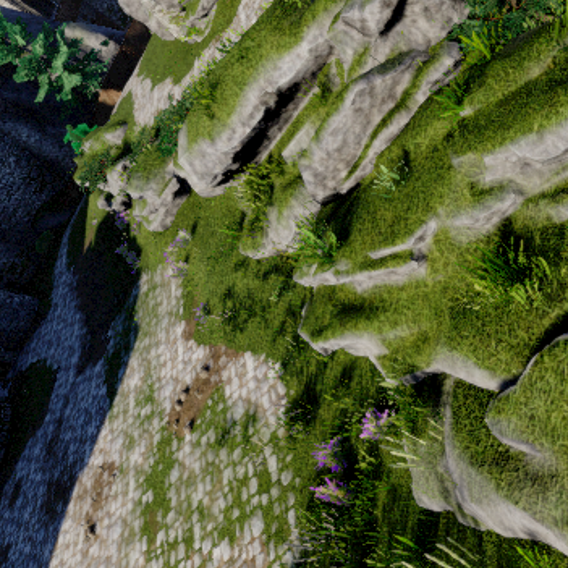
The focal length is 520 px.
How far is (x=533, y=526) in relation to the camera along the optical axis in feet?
16.1

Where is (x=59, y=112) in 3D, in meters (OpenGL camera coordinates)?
(-14.98, 11.83, -37.15)

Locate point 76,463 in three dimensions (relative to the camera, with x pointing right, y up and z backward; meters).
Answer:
(-6.93, -6.10, -19.55)

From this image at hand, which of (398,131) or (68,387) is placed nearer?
(398,131)

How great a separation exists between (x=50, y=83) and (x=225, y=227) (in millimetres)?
24402

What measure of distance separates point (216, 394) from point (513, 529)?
9.82 meters

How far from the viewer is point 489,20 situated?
7.38m

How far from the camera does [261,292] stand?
14.2m

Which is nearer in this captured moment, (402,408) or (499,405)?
(499,405)

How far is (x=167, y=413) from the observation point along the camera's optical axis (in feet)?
52.2

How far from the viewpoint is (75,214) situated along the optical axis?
36.1 m

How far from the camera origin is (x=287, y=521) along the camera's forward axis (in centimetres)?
1056

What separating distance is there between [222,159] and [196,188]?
372 cm

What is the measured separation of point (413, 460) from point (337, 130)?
16.8ft

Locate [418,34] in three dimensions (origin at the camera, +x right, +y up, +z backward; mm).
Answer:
(2302, 4257, -8325)

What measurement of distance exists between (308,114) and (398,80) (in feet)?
11.2

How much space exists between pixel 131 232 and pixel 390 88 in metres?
18.1

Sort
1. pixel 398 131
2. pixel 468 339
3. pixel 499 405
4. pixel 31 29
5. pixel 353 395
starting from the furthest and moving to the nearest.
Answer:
pixel 31 29 → pixel 353 395 → pixel 398 131 → pixel 468 339 → pixel 499 405

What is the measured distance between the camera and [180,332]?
17171 millimetres

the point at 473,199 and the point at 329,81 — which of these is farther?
the point at 329,81

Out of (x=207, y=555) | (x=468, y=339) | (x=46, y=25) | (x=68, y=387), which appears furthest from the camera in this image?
(x=46, y=25)

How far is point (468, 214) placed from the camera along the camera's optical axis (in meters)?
6.22

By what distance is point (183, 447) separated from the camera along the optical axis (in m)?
14.6
